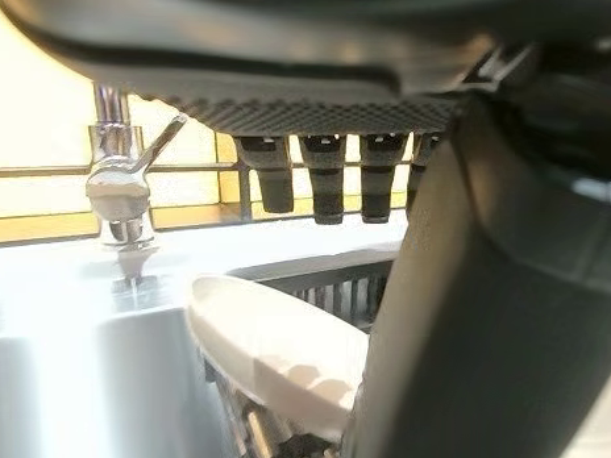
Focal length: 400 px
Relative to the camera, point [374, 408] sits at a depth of 8 cm.
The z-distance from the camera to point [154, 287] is 37 cm.
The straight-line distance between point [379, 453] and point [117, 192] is 34 cm.
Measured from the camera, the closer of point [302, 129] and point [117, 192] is point [302, 129].
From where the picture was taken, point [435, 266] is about 6 cm away.
